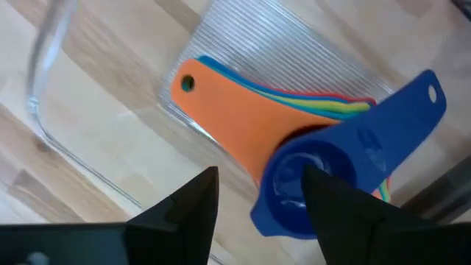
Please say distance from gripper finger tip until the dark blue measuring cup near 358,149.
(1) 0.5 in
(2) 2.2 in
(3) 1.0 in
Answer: (2) 2.2 in
